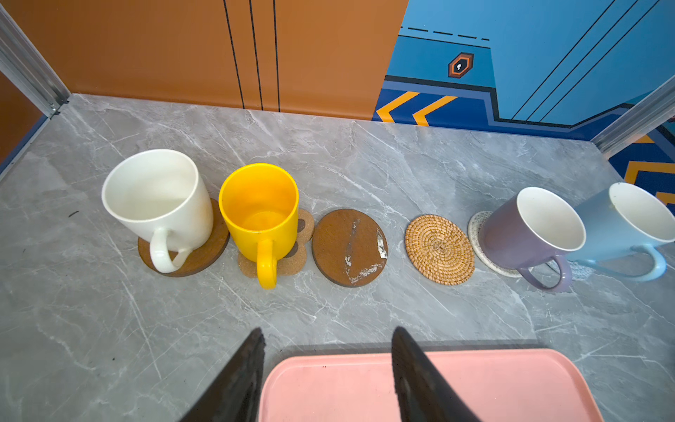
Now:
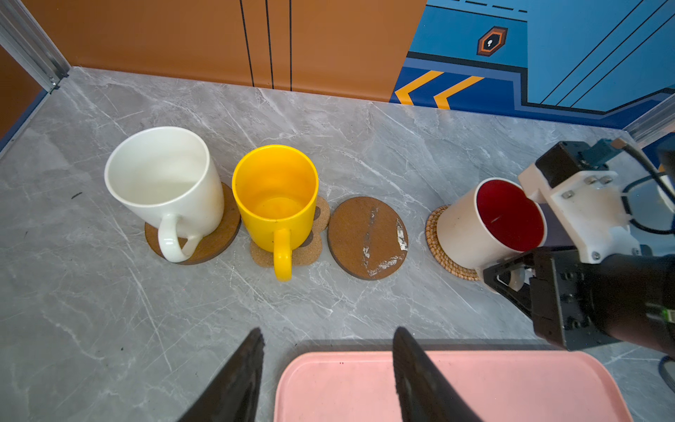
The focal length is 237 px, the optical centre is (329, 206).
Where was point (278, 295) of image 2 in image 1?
[264, 303]
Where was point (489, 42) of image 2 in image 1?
[459, 66]
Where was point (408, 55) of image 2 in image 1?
[386, 78]
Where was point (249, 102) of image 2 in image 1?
[239, 123]
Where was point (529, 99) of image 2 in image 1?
[501, 115]
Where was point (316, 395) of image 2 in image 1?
[299, 398]
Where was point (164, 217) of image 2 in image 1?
[155, 231]
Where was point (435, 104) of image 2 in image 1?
[414, 122]
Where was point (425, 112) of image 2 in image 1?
[405, 129]
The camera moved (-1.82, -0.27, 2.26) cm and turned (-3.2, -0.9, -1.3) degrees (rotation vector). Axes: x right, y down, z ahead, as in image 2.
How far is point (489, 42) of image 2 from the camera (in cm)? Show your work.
Match in image 1: (459, 66)
Lens distortion: small, but non-square pixels can throw off triangulation
Depth ~ 40.2 cm
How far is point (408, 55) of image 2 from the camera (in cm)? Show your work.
Match in image 1: (386, 78)
Lens distortion: small, but non-square pixels can throw off triangulation
Depth ~ 41.9 cm
